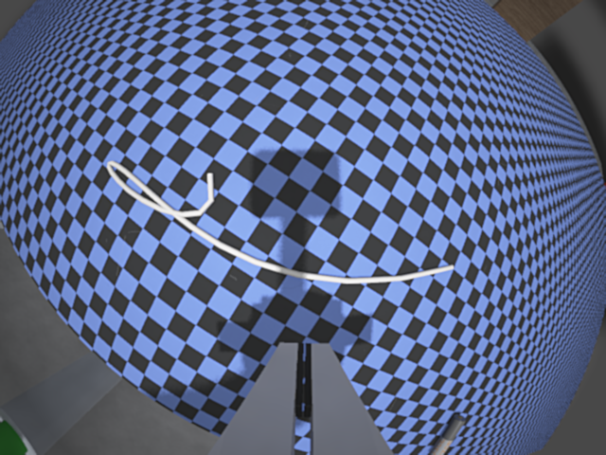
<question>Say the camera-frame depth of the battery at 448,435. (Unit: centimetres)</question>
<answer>12.7 centimetres or so.</answer>
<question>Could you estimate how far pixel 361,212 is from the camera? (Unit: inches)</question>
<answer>Its depth is about 5.4 inches.</answer>
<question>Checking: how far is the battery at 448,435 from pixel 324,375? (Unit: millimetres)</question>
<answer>Close to 196 millimetres.</answer>
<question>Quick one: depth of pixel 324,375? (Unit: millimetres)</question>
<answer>It's 69 millimetres away.</answer>
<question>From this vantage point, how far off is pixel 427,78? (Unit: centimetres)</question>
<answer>I'd say 15.7 centimetres.</answer>
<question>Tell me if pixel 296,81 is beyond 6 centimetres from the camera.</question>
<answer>Yes.</answer>
